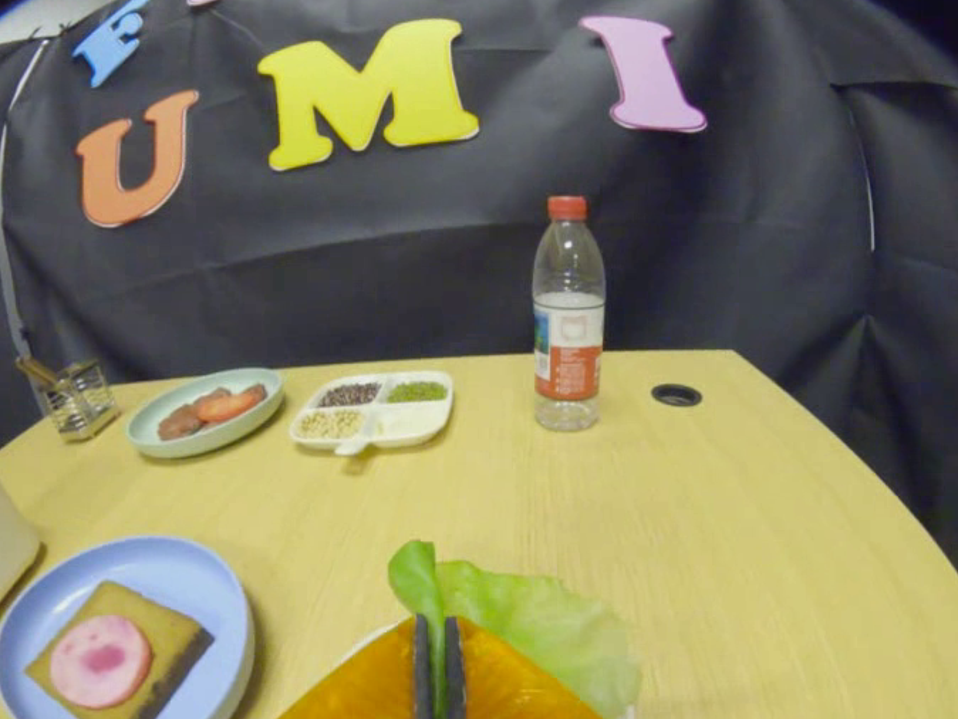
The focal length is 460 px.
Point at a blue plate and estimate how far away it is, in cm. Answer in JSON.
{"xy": [202, 580], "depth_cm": 25.4}
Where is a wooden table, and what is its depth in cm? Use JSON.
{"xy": [742, 544], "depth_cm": 24.9}
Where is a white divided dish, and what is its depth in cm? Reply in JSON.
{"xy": [373, 411], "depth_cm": 48.4}
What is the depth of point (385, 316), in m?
0.750
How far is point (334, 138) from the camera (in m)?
0.596
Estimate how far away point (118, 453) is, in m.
0.479
